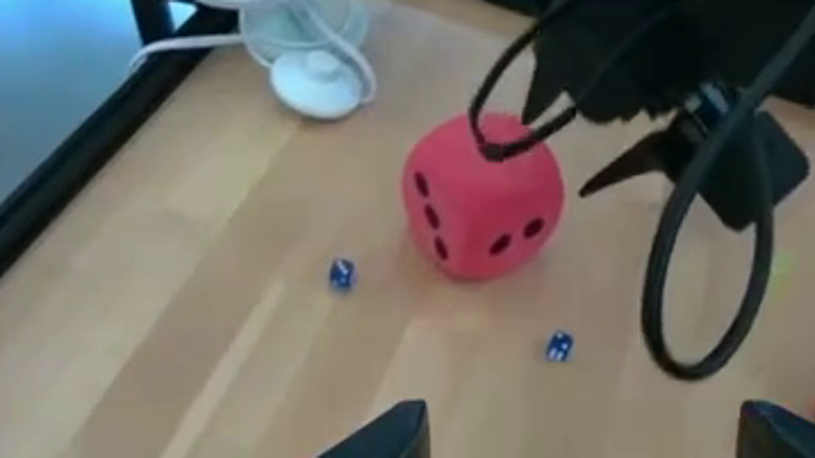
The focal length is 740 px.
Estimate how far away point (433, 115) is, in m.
0.61
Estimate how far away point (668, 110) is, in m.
0.30
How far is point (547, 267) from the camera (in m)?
0.54
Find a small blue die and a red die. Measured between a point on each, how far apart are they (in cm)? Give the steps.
Small blue die: at (561, 342), depth ~ 49.1 cm
Red die: at (486, 206), depth ~ 45.9 cm
Gap in the image plane ~ 9.9 cm
Depth gap = 49.1 - 45.9 = 3.2 cm
Total distance = sqrt(gap in the image plane**2 + depth gap**2) = sqrt(9.9**2 + 3.2**2) = 10.4 cm
